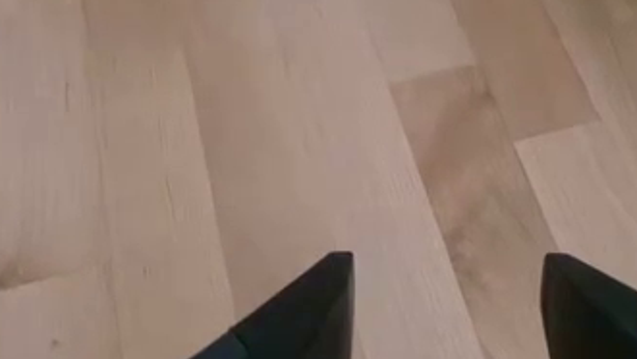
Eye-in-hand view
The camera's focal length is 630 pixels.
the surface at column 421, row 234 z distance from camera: 10.7 inches
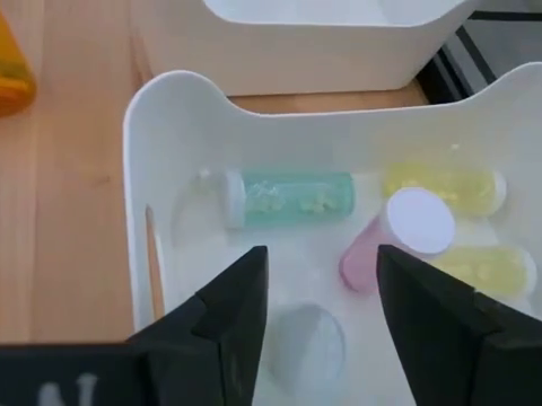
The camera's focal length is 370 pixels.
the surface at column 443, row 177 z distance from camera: 8.0 inches
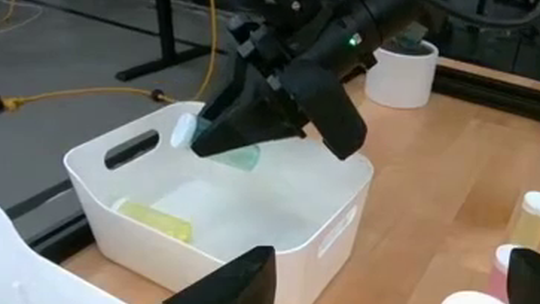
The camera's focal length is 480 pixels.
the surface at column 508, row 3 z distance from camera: 43.1 inches
